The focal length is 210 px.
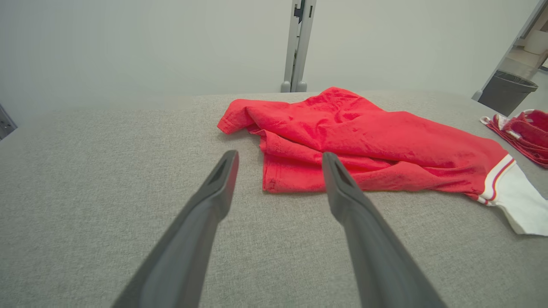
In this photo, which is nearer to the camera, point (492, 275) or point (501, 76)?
point (492, 275)

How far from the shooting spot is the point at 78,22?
1.828 feet

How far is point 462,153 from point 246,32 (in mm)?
668

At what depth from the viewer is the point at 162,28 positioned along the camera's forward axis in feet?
2.04

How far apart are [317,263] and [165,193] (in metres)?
0.17

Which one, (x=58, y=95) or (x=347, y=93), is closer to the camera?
(x=347, y=93)

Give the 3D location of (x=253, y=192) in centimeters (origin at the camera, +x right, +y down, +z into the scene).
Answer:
(-2.3, 5.3, 24.1)

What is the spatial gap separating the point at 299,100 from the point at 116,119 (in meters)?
0.33

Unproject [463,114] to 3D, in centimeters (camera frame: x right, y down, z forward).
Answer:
(44.0, -7.6, 46.5)

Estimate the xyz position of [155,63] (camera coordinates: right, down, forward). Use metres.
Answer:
(-0.392, -0.277, 0.680)

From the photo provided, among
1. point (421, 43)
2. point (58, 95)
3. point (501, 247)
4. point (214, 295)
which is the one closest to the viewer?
point (214, 295)

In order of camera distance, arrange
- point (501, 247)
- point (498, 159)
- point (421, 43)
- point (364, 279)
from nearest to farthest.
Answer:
point (364, 279) < point (501, 247) < point (498, 159) < point (421, 43)

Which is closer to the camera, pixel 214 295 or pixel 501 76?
pixel 214 295

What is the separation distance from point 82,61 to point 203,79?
0.37 metres

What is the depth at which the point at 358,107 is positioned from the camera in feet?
1.14

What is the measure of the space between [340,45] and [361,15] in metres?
0.12

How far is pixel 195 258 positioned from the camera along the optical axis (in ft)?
0.20

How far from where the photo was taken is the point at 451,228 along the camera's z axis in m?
0.23

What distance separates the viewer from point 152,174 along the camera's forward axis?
249 mm

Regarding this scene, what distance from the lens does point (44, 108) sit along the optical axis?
26.00 inches

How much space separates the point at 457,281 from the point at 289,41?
763 mm

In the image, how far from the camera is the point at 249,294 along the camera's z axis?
172mm

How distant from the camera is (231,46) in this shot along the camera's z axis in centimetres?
70.6
